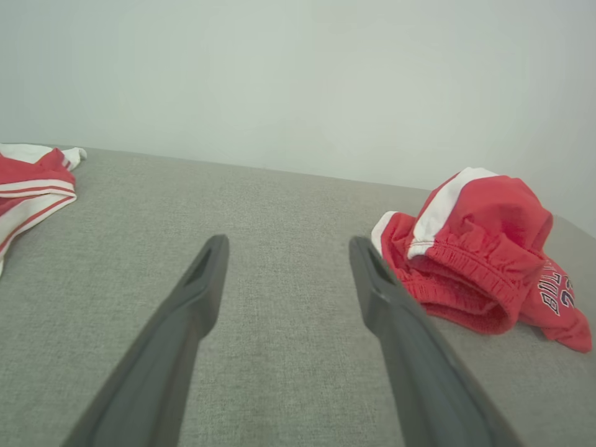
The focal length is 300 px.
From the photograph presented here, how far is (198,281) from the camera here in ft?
0.274

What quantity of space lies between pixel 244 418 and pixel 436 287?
0.589ft

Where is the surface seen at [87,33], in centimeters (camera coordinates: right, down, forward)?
(-35.9, -32.6, 48.9)

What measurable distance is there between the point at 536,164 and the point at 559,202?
18.4 cm

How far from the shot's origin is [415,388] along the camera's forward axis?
0.064 metres

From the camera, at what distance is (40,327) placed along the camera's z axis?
17.6cm

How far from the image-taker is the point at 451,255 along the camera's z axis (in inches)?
9.63

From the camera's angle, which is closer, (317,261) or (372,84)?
(317,261)

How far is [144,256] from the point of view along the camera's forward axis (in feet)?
0.795

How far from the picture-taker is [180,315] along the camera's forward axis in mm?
72

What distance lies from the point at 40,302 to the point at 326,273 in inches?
8.64

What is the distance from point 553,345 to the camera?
0.269m

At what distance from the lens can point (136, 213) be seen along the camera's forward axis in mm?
289

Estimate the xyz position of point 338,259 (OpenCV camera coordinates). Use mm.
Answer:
(39, 35, 293)

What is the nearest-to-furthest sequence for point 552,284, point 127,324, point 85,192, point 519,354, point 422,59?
point 127,324 → point 519,354 → point 552,284 → point 85,192 → point 422,59

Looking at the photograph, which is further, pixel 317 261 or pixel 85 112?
pixel 85 112

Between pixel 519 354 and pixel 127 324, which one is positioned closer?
pixel 127 324

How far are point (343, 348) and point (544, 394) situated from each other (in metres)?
0.161

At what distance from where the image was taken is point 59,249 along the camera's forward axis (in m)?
0.229

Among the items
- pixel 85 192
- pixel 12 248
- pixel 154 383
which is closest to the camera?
pixel 154 383

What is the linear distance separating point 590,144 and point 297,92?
2.568ft

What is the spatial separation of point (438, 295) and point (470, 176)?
12.1cm

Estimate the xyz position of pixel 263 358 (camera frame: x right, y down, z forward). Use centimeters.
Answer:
(-2.3, 9.0, 19.6)
